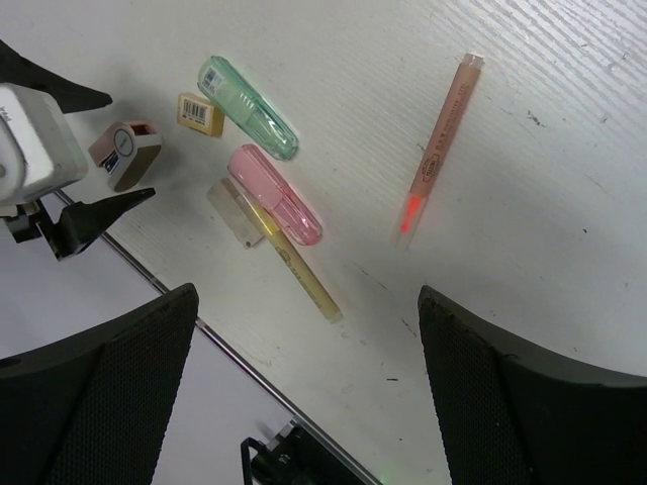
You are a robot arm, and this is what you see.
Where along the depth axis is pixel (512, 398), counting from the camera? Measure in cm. 7.5 centimetres
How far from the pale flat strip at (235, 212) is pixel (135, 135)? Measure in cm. 9.6 centimetres
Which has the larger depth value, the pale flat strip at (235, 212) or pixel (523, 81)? the pale flat strip at (235, 212)
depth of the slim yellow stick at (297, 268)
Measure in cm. 29.6 centimetres
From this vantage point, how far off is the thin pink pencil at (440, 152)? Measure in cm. 22.7 centimetres
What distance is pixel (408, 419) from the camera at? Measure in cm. 31.2 centimetres
